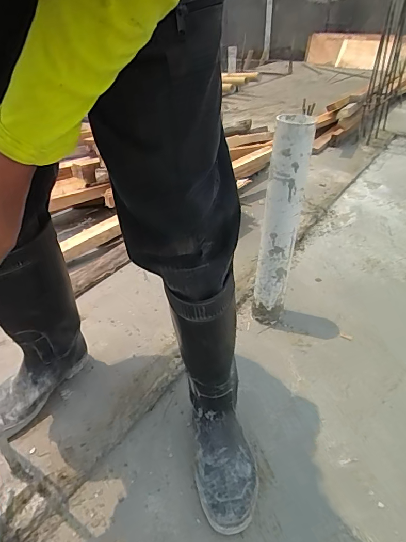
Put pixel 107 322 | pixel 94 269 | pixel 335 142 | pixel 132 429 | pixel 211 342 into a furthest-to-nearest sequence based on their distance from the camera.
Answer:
pixel 335 142 > pixel 94 269 > pixel 107 322 > pixel 132 429 > pixel 211 342

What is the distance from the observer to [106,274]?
3.513ft

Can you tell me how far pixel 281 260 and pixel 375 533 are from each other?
19.41 inches

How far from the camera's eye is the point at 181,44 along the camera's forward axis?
14.02 inches

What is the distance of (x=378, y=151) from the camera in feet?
6.936

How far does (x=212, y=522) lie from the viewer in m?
0.570

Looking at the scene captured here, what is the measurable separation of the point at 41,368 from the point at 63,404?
8.6cm

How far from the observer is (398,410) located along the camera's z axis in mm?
731

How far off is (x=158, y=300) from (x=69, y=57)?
73.2cm

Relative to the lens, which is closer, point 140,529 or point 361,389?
point 140,529

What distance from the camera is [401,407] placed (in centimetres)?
73.4

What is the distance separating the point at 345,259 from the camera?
1.180 m

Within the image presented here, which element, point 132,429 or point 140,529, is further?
point 132,429

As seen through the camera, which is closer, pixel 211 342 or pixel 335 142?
pixel 211 342

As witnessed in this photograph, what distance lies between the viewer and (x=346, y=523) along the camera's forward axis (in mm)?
571

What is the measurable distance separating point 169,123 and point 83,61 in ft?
0.350

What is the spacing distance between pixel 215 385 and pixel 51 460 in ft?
1.055

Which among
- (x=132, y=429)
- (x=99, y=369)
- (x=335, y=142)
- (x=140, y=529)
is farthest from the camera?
(x=335, y=142)

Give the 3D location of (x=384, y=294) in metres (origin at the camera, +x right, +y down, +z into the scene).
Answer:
(0.495, 0.064, 1.016)

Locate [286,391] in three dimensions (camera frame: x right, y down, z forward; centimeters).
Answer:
(17.0, 24.3, 76.2)

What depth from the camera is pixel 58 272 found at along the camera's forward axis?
63.3 cm

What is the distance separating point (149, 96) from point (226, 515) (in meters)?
0.561

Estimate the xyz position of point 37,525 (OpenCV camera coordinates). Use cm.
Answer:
(-24.8, 38.2, 57.4)
